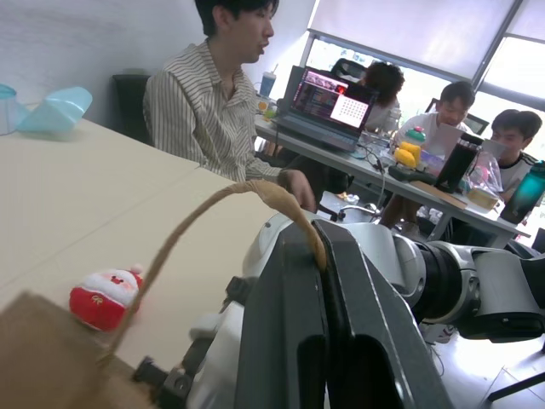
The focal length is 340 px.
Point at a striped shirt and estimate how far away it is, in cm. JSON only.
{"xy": [197, 125], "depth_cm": 89.5}
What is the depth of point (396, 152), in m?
1.25
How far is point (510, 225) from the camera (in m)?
1.00
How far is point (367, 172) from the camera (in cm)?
110.6
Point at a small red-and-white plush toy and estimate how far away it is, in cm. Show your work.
Pixel: (100, 300)
Opposite edges: (85, 323), (117, 269)
Apparent span = √((117 - 85)² + (323 - 269)²) = 63 px
Real span ≈ 5.1 cm
Depth = focal length · real span / apparent span = 340 · 5.1 / 63 = 27.5 cm
